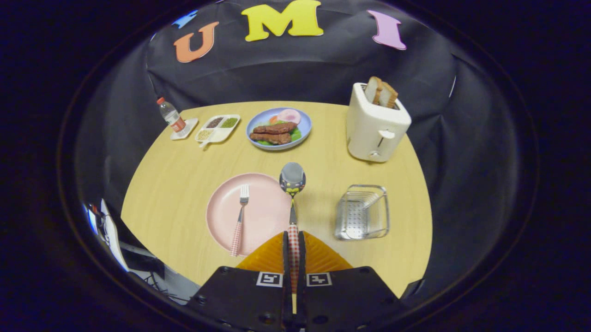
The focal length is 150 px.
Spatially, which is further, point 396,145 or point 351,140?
point 351,140

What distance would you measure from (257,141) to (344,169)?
26.2 cm

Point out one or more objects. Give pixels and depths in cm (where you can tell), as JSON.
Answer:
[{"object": "white toaster", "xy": [376, 124], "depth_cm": 27.2}, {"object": "fork", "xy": [239, 221], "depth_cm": 28.2}, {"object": "wire cutlery holder", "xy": [364, 213]}, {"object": "spoon", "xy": [292, 193]}, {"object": "pink plate", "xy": [261, 193], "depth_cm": 32.8}, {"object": "wooden table", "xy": [175, 184], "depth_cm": 34.4}]

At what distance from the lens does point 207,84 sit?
0.55m

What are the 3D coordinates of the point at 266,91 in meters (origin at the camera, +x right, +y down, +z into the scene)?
(-0.160, -0.428, 0.616)

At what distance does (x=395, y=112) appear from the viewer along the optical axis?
0.846ft

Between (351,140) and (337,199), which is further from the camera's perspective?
(351,140)

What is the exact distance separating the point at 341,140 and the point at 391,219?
0.30m

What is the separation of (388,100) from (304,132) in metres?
0.27

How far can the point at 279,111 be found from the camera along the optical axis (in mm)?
494

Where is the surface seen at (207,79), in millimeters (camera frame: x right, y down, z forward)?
(-490, -544, 521)

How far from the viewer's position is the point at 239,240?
255 millimetres

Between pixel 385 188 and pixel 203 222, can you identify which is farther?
pixel 385 188

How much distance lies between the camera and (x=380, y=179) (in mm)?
353

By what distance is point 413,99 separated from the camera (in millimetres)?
501

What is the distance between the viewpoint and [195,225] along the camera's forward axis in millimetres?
275

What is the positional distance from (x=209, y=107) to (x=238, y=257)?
75.9 centimetres

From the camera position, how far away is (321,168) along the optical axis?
0.38m
